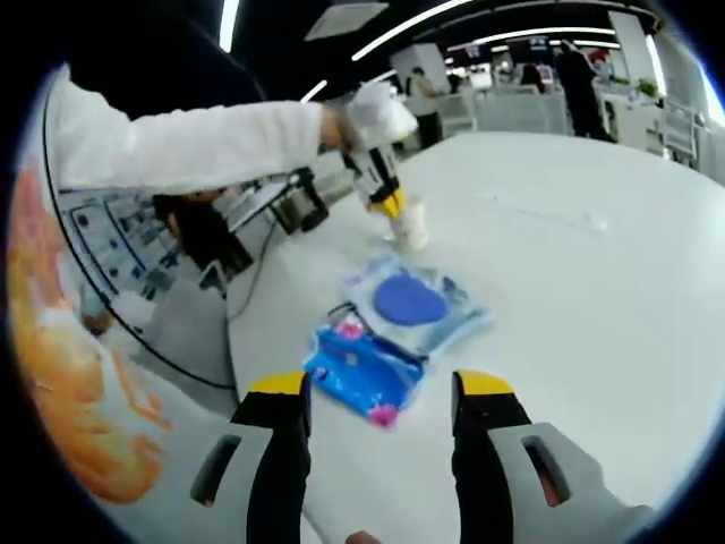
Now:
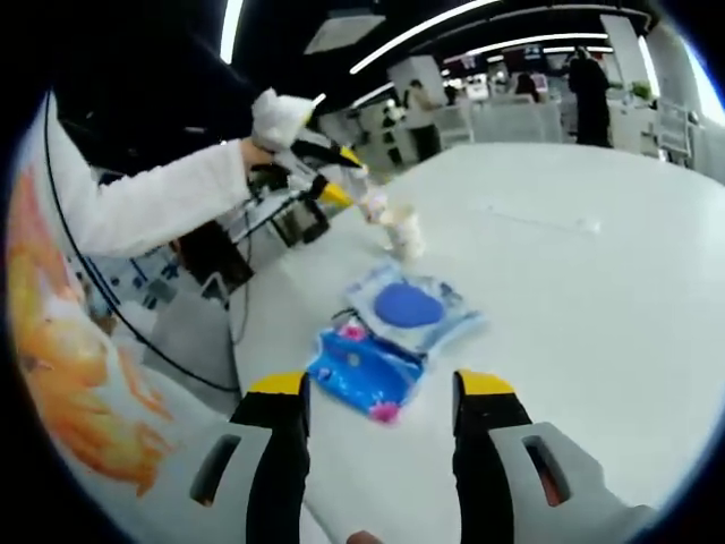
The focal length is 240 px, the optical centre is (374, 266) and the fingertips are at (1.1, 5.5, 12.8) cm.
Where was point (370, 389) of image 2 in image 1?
[369, 390]
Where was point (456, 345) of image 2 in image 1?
[459, 345]
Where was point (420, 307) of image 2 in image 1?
[421, 303]
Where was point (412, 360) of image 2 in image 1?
[412, 362]
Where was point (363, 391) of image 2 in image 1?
[361, 392]
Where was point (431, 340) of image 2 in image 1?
[432, 341]
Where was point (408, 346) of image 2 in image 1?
[408, 346]
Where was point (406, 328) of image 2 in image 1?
[406, 326]
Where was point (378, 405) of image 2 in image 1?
[377, 407]
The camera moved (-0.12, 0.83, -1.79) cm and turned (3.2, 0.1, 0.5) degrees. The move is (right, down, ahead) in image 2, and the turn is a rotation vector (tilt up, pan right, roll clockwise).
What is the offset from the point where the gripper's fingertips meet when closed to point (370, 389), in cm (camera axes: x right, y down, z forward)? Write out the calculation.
Same point in image 1: (369, 390)
Lens distortion: small
With the camera's turn undone = (369, 390) rotated by (-3.2, -0.1, -0.5) degrees = (370, 408)
Parallax in y = 408 - 389 = 19 px
Pixels from centre = 408 - 266 = 142 px
Depth = (focal length · move down - pixels from centre · move ahead) / parallax = (240 · 0.83 - 142 · (-1.79)) / 19 = (199.2 - (-254.18)) / 19 = 453.38 / 19 = 23.9 cm
Right of the camera ≈ -0.4 cm
Down from the camera ≈ 13.6 cm
From the fingertips = (right, down, depth) - fingertips = (-0.4, 13.6, 23.9) - (1.1, 5.5, 12.8) = (-1.5, 8.1, 11.1) cm
Between the fingers? no
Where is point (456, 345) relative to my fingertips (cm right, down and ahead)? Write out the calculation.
Same point in image 1: (459, 345)
Lens distortion: small
With the camera's turn undone = (459, 345) rotated by (-3.2, -0.1, -0.5) degrees = (461, 359)
Parallax in y = 359 - 345 = 14 px
Pixels from centre = 359 - 266 = 93 px
Depth = (focal length · move down - pixels from centre · move ahead) / parallax = (240 · 0.83 - 93 · (-1.79)) / 14 = (199.2 - (-166.47)) / 14 = 365.67 / 14 = 26.1 cm
Right of the camera ≈ 9.6 cm
Down from the camera ≈ 9.4 cm
From the fingertips = (right, down, depth) - fingertips = (9.6, 9.4, 26.1) - (1.1, 5.5, 12.8) = (8.5, 3.9, 13.3) cm
Between the fingers? no
